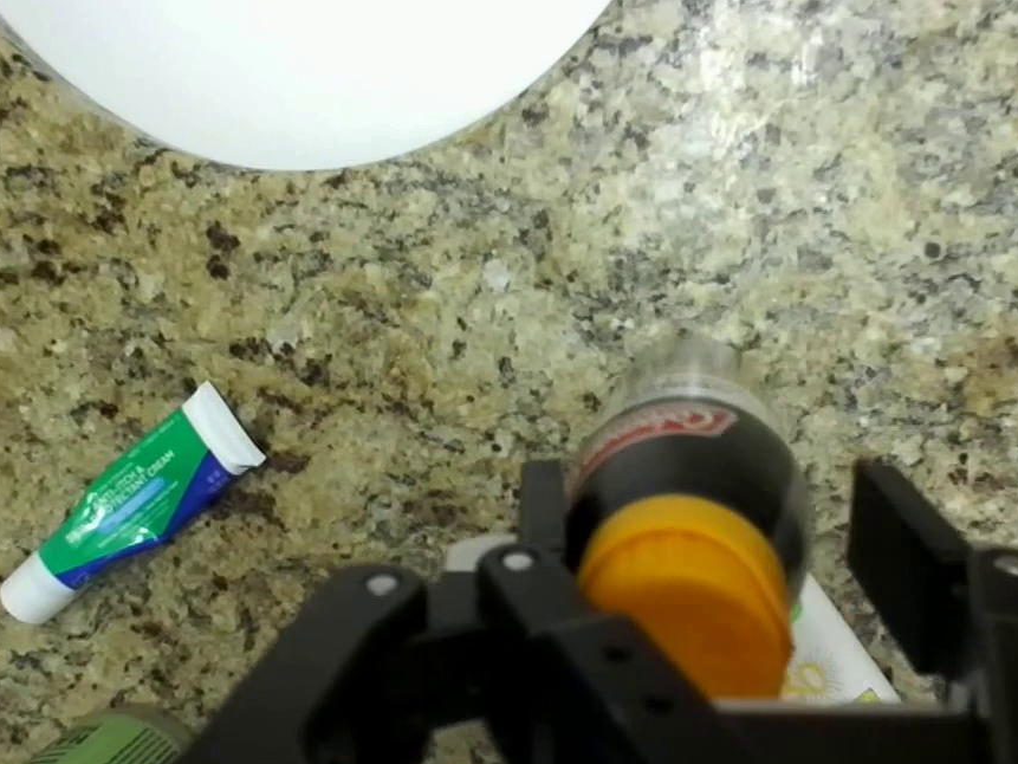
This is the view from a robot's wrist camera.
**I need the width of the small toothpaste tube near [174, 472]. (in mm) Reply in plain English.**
The breadth of the small toothpaste tube near [174, 472] is about 34 mm.

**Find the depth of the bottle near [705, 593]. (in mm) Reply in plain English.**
In this image, the depth of the bottle near [705, 593] is roughly 122 mm.

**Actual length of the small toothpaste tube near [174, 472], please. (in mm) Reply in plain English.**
A ruler laid along the small toothpaste tube near [174, 472] would read about 116 mm.

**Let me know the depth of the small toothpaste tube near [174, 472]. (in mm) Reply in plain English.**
The depth of the small toothpaste tube near [174, 472] is 325 mm.

